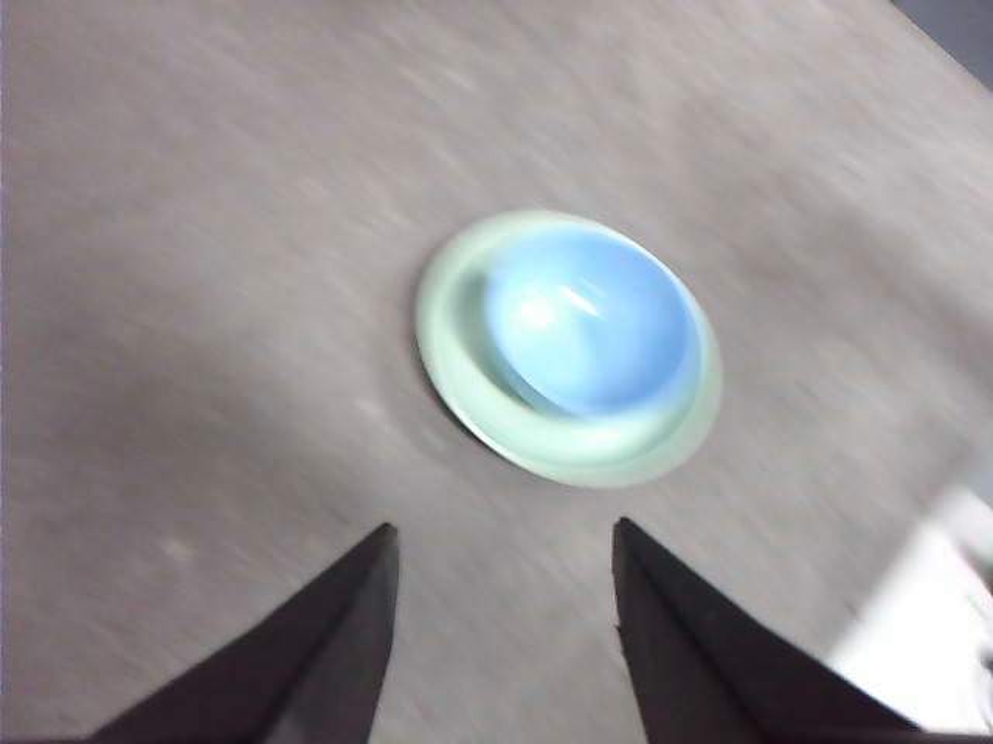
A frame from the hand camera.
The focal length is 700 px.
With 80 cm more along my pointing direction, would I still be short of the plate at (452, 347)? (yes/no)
No.

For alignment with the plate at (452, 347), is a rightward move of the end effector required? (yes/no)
No.

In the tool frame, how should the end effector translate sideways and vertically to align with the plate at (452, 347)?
Left 3.7 cm, down 7.1 cm.

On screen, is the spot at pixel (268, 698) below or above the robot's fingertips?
Below.

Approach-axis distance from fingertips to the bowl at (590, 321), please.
36.7 cm.

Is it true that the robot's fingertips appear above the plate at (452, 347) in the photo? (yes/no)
No.

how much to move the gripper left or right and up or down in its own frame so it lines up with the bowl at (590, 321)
Right 5.6 cm, down 6.7 cm.

